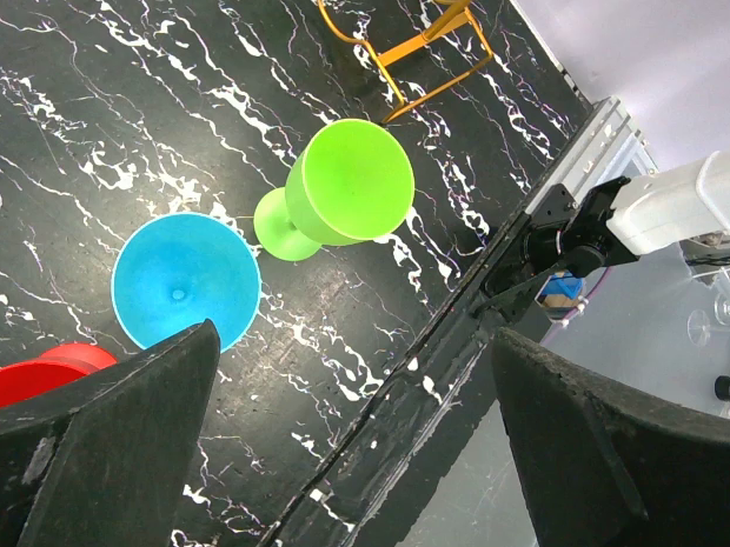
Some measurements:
- Find the depth of the spot at (279,498).
a: 609 mm
b: 305 mm
c: 431 mm
d: 859 mm
- c
- Find the depth of the spot at (18,259).
a: 214 mm
b: 358 mm
c: 598 mm
- b
- Find the depth of the spot at (502,128).
a: 591 mm
b: 906 mm
- a
- Find the depth of the spot at (294,397).
a: 695 mm
b: 445 mm
- b
